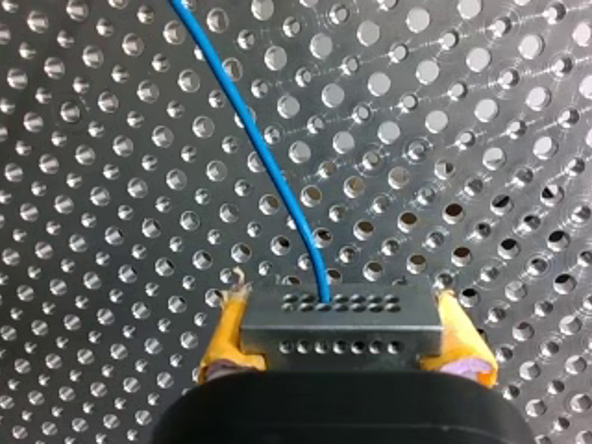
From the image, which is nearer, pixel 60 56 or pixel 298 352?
pixel 298 352

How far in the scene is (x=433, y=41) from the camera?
222mm

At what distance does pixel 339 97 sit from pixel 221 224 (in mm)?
81

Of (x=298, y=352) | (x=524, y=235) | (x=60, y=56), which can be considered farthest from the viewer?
(x=60, y=56)

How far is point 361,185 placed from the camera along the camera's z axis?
24.4 centimetres

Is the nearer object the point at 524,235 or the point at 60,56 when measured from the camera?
the point at 524,235

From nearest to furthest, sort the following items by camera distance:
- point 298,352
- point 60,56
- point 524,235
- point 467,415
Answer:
point 467,415
point 298,352
point 524,235
point 60,56

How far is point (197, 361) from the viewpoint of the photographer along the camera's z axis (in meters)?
0.29

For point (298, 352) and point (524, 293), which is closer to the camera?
point (298, 352)

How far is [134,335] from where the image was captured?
0.29m

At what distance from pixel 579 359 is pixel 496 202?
83 mm

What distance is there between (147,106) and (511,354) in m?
0.20

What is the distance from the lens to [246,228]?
0.26m

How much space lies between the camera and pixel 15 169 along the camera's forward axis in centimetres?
28.1

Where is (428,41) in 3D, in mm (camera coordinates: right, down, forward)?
(53, -72, 222)

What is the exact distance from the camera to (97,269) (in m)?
0.28

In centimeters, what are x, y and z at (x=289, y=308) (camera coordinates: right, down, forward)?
(-0.1, 1.8, 11.7)

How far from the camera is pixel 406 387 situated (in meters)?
0.08

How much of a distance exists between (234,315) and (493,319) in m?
0.17

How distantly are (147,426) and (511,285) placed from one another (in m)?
0.20

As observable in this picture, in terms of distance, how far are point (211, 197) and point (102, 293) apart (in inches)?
3.16

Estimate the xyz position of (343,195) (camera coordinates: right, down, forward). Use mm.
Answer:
(21, -12, 247)

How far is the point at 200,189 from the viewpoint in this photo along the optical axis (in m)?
0.26
